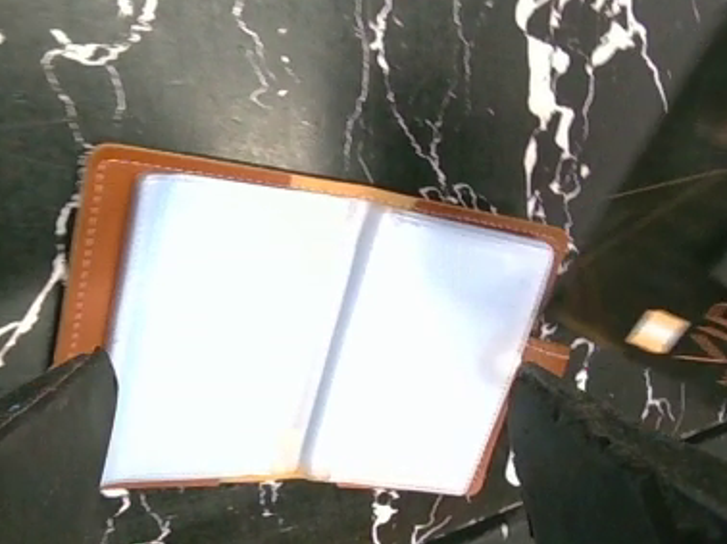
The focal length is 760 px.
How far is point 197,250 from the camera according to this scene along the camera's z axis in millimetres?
207

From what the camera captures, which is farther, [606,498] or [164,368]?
[164,368]

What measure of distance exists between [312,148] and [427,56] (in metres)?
0.05

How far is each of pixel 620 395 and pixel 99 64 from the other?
25.6 centimetres

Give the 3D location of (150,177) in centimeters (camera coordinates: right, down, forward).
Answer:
(-5.5, -2.4, 19.3)

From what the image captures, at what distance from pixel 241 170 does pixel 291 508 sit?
12.6cm

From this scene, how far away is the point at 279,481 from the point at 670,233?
15.5 centimetres

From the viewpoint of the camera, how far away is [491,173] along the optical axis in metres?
0.26

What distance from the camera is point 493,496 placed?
0.32 m

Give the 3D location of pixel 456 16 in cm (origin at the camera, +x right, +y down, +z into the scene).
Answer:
(2.8, -7.8, 23.2)

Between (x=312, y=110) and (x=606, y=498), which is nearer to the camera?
(x=606, y=498)

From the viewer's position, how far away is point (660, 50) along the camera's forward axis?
277mm

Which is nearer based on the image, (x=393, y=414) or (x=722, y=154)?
(x=722, y=154)

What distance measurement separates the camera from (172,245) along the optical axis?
20.3 centimetres

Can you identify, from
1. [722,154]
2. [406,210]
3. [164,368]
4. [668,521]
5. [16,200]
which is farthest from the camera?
[406,210]

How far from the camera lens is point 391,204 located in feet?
0.78

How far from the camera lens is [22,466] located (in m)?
0.10

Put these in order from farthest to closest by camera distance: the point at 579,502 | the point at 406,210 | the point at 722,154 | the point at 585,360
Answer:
the point at 585,360
the point at 406,210
the point at 722,154
the point at 579,502

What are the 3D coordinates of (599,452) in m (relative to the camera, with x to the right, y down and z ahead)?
(0.032, 0.025, 0.105)

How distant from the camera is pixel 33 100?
18.1cm

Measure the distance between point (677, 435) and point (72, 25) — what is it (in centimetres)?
32.3

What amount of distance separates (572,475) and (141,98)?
141mm

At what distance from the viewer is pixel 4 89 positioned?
177 mm
